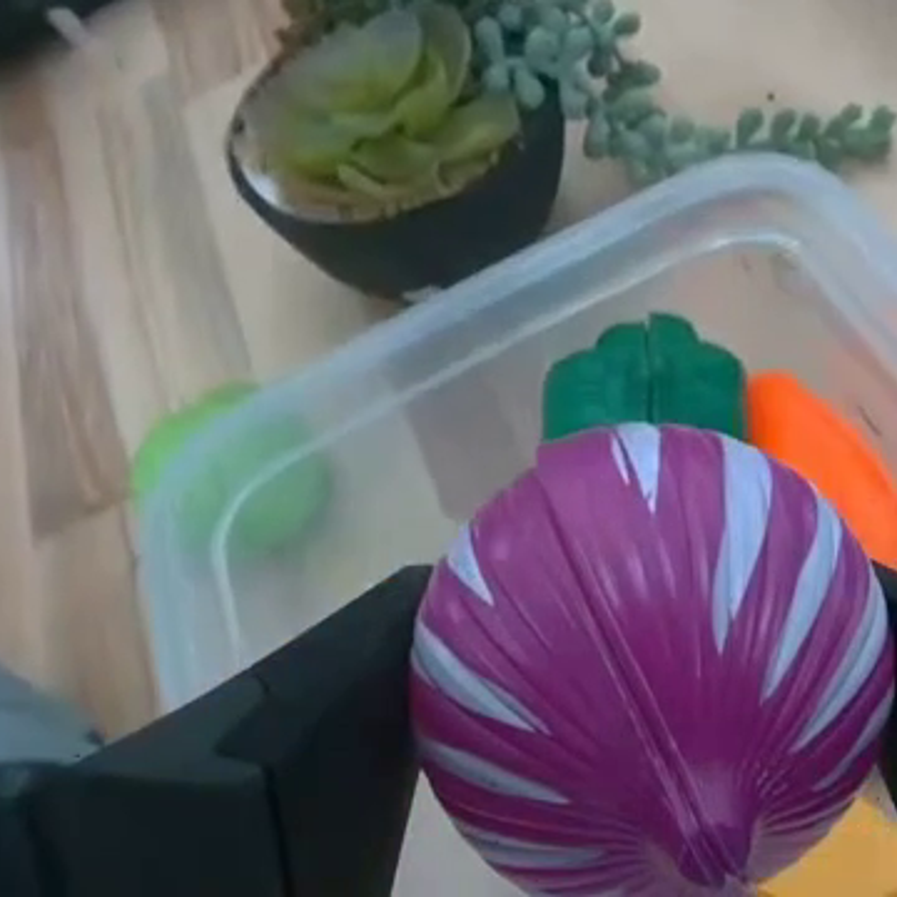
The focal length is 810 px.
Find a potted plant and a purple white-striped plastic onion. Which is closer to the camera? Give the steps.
Potted plant: at (394, 145), depth ≈ 20.6 cm
Purple white-striped plastic onion: at (654, 676), depth ≈ 7.1 cm
Compare the depths: 7.1 < 20.6
Closer to the camera: purple white-striped plastic onion
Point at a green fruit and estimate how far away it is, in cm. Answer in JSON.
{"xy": [200, 519], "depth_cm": 17.6}
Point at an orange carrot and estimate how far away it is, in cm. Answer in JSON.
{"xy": [798, 427], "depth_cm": 18.5}
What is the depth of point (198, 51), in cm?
36.9
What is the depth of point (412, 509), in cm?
24.0
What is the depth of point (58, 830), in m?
0.038
